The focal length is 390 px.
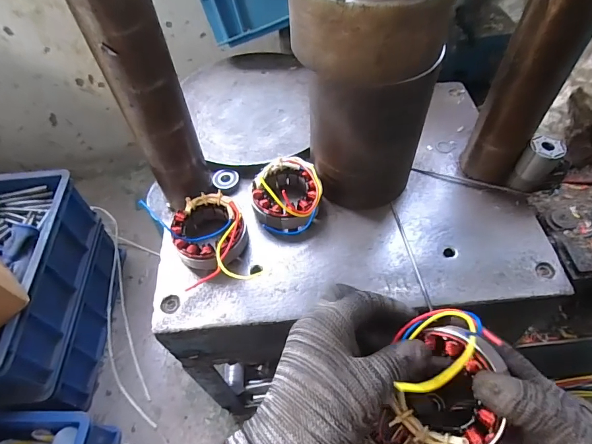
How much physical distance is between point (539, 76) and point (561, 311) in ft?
1.278

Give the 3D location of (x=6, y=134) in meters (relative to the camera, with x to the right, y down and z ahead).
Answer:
(-0.815, -0.245, 1.085)

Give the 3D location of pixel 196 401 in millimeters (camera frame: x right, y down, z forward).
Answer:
(-202, 365, 783)

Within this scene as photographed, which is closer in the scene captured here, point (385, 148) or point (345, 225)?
point (385, 148)

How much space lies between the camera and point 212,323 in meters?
0.416

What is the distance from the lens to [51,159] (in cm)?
115.2

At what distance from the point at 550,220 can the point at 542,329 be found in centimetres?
16.1

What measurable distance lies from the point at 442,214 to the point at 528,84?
16.8 cm

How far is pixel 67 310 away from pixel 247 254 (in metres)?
0.488

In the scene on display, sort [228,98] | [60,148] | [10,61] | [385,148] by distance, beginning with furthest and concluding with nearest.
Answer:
1. [60,148]
2. [10,61]
3. [228,98]
4. [385,148]

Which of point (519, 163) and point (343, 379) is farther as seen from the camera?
point (519, 163)

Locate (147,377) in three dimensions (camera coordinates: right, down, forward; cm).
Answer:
(-31.5, 32.9, 81.6)

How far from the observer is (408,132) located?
418 mm

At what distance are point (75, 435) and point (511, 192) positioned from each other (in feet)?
2.516

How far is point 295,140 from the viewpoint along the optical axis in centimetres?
54.4

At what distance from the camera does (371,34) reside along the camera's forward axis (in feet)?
1.016

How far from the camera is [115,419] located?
0.767m

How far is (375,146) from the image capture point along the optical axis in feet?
1.343

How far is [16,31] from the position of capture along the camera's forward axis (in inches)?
35.05

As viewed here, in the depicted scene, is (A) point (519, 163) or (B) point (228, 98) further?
(B) point (228, 98)

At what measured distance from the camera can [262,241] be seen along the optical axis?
1.571 ft

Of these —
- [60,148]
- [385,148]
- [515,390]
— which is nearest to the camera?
[515,390]

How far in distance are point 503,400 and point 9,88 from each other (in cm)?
122.0
